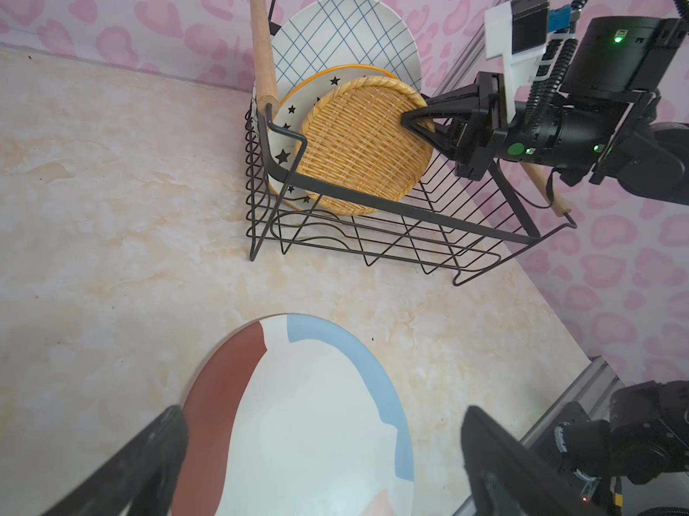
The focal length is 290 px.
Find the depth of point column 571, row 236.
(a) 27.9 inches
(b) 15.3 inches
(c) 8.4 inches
a
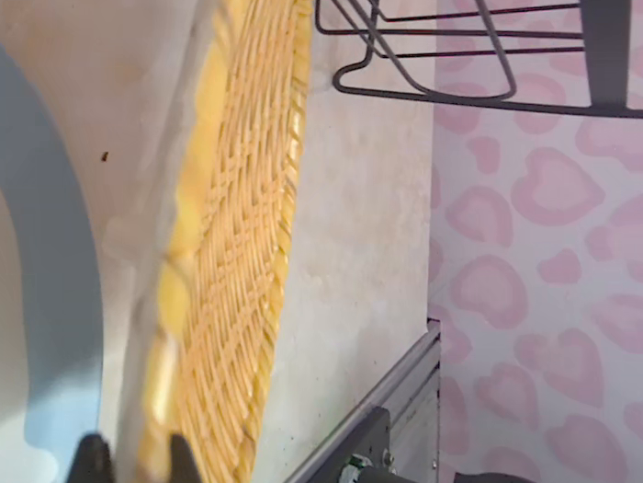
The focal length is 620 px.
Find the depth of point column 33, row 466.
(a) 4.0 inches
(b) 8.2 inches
b
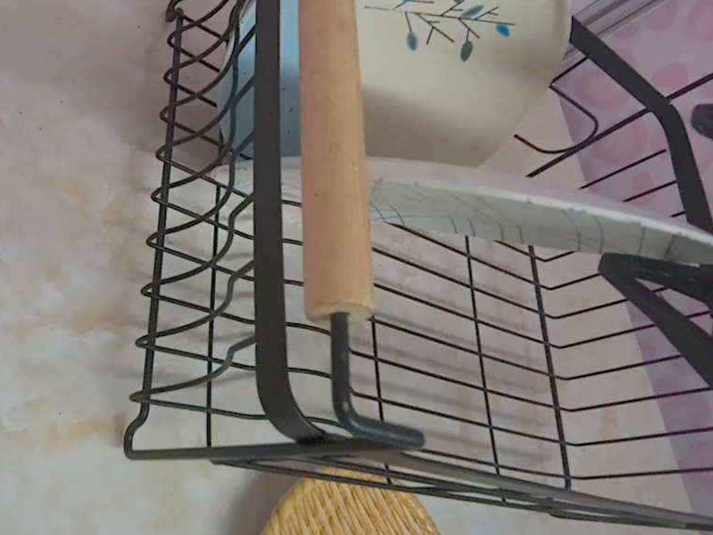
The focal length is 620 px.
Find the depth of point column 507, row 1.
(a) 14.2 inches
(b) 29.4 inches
a
